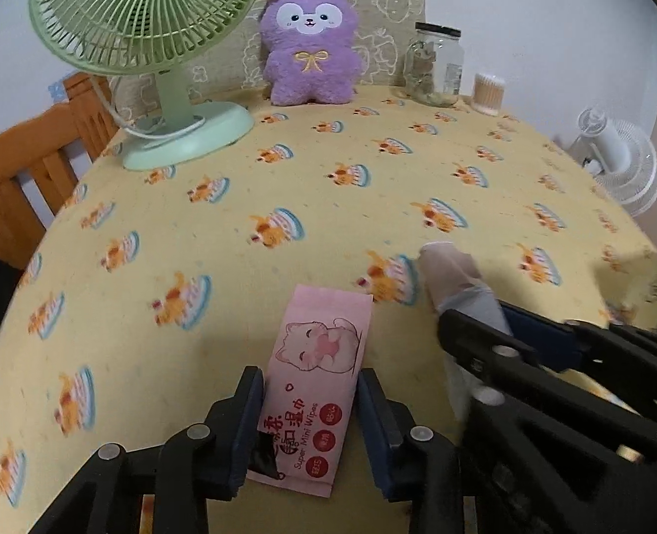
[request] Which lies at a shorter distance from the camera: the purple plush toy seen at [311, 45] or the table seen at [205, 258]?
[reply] table
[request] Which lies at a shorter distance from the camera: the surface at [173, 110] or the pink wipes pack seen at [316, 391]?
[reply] pink wipes pack seen at [316, 391]
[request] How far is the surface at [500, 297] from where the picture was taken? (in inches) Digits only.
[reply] 6.3
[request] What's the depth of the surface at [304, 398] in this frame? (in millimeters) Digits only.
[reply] 110
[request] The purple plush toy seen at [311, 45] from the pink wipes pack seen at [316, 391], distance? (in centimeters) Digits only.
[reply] 40.9
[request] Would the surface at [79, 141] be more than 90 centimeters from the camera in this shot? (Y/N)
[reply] N.
